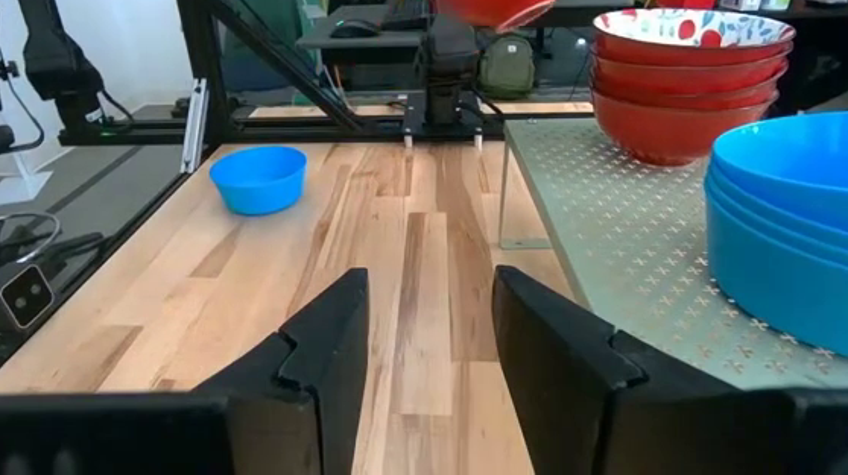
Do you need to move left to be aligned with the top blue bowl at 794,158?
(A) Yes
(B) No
B
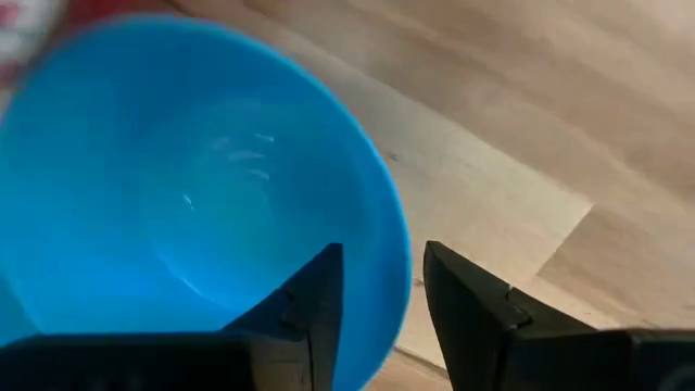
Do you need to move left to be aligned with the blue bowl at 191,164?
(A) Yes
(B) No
A
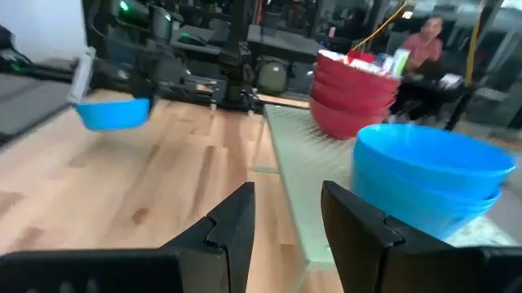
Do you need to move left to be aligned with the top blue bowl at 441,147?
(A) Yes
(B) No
B
